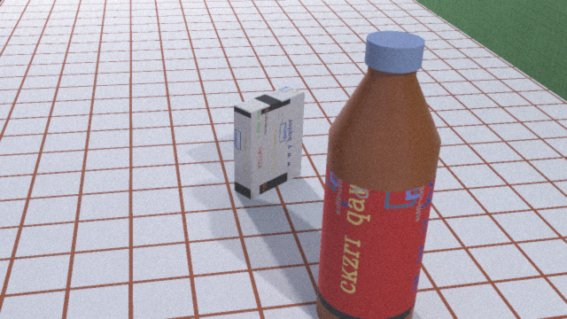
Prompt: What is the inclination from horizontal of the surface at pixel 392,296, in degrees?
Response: 90°

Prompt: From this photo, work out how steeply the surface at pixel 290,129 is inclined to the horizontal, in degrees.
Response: 90°

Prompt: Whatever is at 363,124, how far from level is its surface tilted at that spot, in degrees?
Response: 63°

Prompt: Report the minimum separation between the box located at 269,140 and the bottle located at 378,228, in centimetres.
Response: 12.3cm

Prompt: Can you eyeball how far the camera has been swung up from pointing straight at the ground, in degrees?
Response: 62°

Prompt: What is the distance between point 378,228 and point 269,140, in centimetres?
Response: 19.3cm

